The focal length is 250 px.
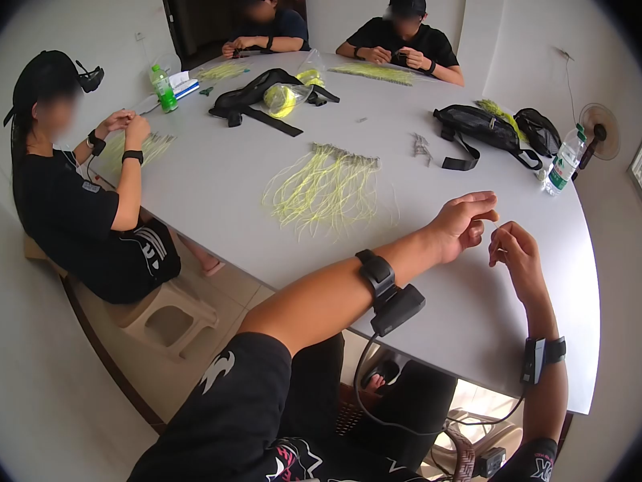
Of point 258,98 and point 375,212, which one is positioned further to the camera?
point 258,98

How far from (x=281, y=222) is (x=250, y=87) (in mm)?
557

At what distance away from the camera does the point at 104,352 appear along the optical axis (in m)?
0.97

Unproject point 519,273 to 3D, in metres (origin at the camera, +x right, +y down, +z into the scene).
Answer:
(0.296, 0.045, 0.274)

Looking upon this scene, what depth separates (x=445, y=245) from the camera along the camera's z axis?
31.4cm

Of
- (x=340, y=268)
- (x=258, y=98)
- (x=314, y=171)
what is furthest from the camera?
(x=258, y=98)

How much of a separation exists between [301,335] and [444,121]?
65.5 cm

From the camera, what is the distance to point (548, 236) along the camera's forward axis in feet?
1.66

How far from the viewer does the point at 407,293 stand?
11.09 inches

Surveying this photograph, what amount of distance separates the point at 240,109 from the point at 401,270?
2.095 ft

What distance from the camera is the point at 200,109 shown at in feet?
2.25

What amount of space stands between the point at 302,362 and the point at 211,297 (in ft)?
2.88

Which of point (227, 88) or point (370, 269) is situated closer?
point (370, 269)

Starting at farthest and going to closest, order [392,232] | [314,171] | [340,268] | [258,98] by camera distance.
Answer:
1. [258,98]
2. [314,171]
3. [392,232]
4. [340,268]

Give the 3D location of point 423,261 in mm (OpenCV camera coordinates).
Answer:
(138, 27, 311)

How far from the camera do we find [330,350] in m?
0.44

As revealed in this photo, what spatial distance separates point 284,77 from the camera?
0.66 metres

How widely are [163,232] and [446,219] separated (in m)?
0.82

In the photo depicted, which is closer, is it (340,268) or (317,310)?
(317,310)

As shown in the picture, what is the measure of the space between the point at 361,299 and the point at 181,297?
0.87 m

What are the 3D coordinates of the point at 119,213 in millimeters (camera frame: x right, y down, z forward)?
(-421, -62, 388)

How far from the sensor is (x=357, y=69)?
821 mm

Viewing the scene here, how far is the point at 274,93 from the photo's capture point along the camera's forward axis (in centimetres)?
60.9
